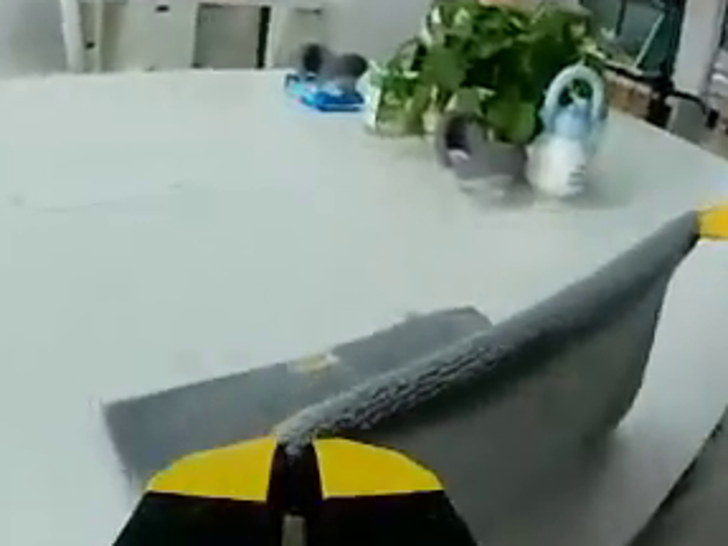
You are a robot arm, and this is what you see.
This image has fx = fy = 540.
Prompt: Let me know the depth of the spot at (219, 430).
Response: Maybe 33.6 cm.

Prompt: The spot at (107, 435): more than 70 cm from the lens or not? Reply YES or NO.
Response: NO

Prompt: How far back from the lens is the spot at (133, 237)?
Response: That's 51.2 cm.

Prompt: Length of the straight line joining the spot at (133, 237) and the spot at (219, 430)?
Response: About 26.4 cm apart.

